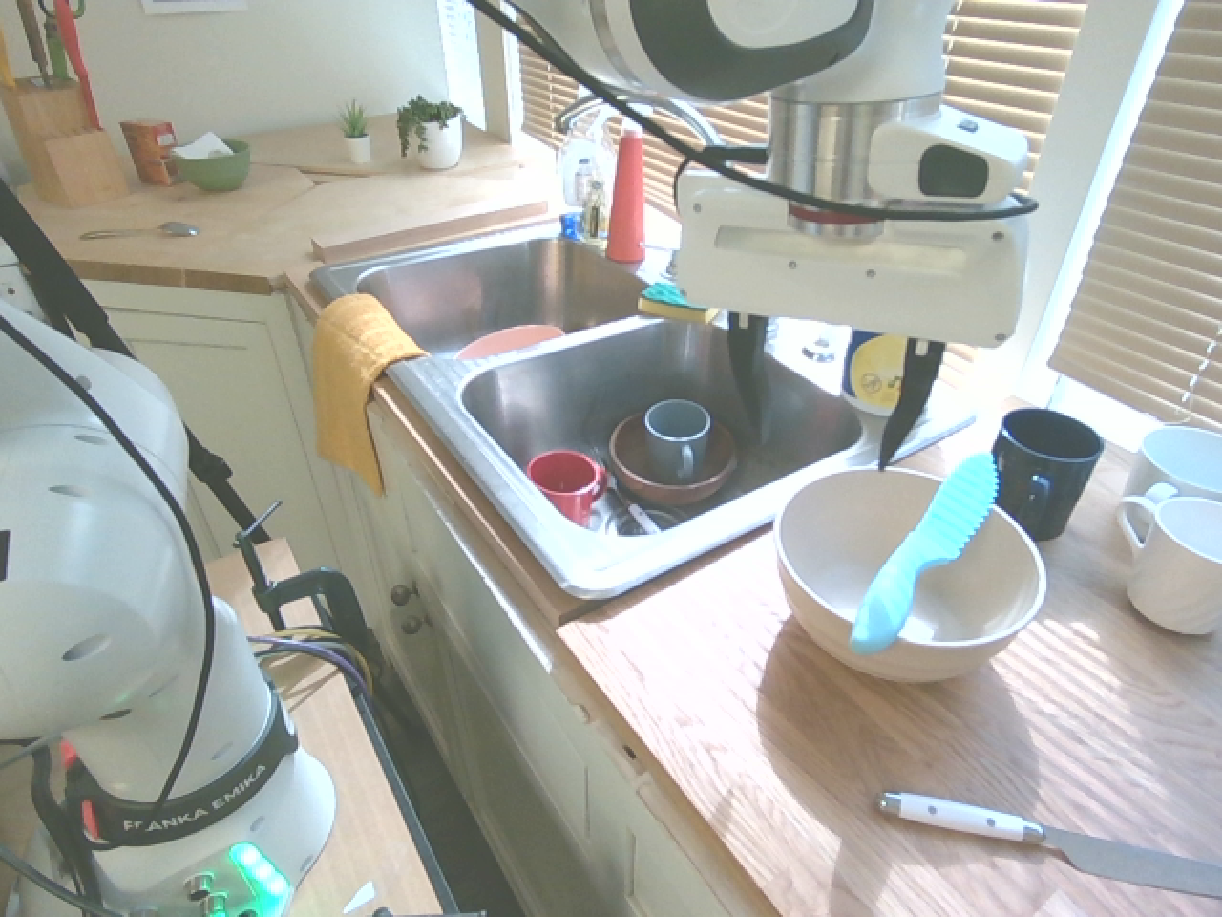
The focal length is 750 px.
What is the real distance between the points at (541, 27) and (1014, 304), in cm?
28.6
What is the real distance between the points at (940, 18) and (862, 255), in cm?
11.4
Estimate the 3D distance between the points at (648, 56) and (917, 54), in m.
0.13
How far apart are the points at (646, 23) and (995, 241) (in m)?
0.20
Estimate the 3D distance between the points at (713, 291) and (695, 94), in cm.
15.8
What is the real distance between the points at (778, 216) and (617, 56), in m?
0.13
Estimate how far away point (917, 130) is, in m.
0.35
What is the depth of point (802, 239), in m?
0.43
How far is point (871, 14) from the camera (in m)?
0.32
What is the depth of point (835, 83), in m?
0.35
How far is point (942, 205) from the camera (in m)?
0.37
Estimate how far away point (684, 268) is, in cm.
47.3
